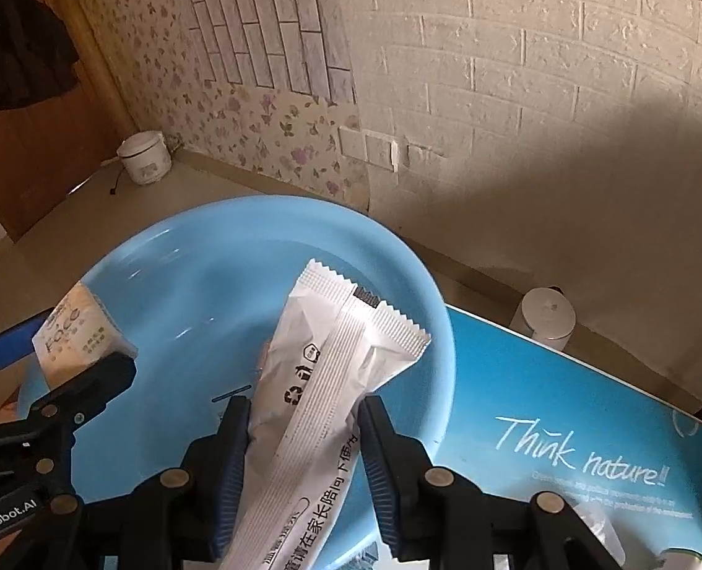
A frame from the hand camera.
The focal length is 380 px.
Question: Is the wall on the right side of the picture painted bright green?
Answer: No, the wall on the right is a pale, off-white color with a brick pattern.

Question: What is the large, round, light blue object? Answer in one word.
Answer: Basin

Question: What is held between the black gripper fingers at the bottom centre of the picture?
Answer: It is a long white packet with crimped ends and black printing.

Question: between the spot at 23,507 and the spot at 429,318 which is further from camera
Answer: the spot at 429,318

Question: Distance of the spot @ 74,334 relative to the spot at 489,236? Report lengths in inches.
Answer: approximately 33.6 inches

